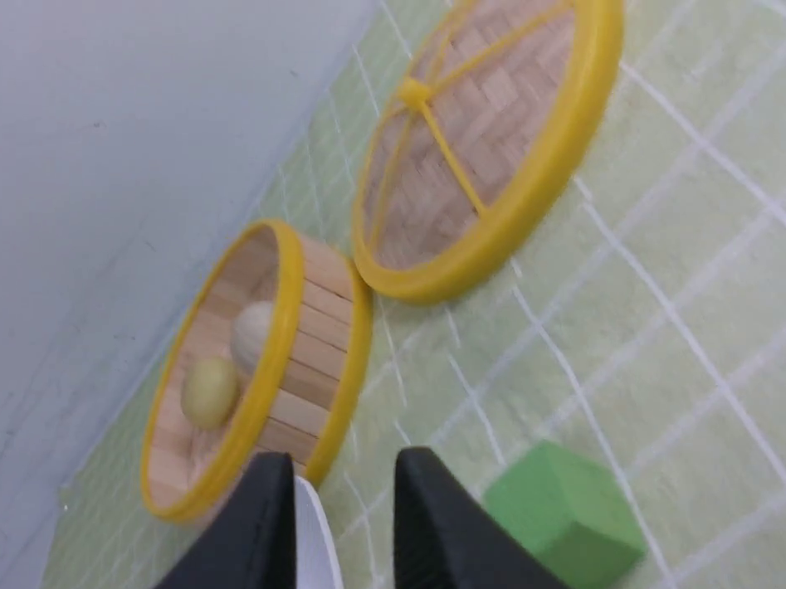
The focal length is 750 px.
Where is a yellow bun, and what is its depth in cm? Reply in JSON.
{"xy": [212, 380], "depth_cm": 55.8}
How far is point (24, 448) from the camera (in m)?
1.069
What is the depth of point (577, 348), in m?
0.318
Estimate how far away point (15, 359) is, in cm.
98.4
